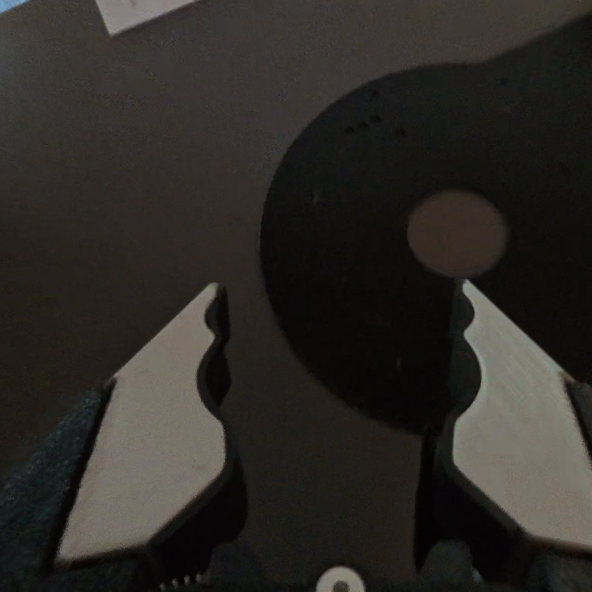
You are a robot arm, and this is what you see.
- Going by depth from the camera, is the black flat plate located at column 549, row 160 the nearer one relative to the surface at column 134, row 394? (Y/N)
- N
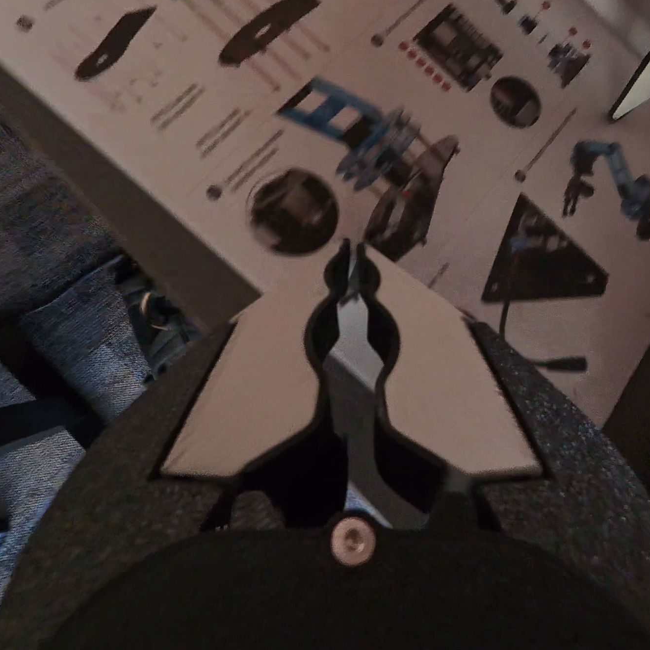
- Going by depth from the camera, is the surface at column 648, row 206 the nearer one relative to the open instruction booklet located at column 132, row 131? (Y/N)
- N
